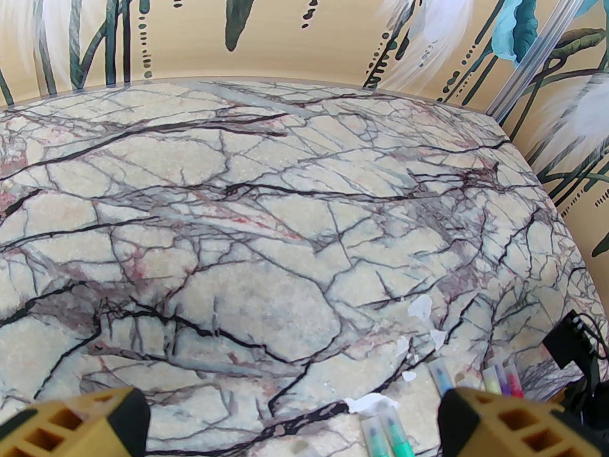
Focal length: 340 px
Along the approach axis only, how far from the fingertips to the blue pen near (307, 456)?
That'd be 0.061 metres.
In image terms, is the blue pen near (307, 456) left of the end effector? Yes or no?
no
